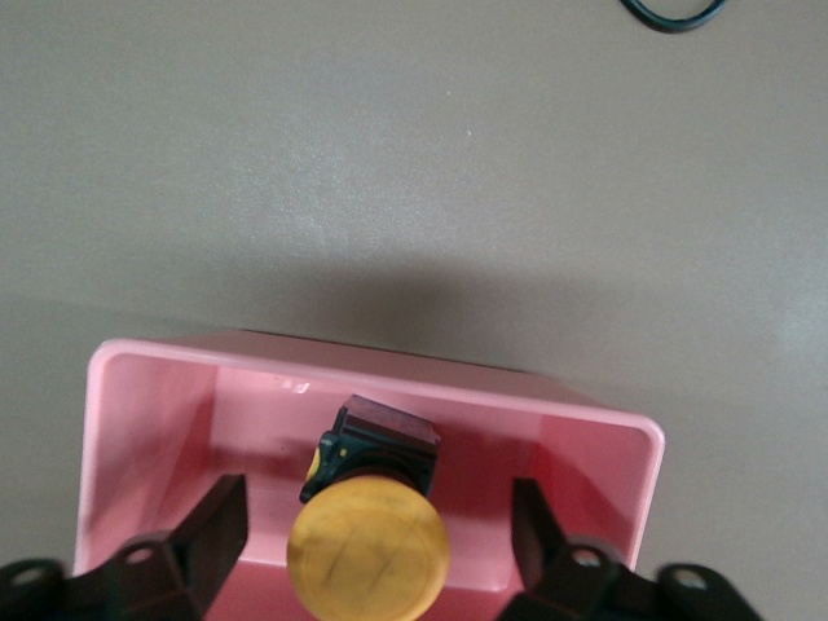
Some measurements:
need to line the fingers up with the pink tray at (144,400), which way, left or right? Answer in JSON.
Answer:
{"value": "left"}
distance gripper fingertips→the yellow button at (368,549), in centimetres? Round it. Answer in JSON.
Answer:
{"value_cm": 5}
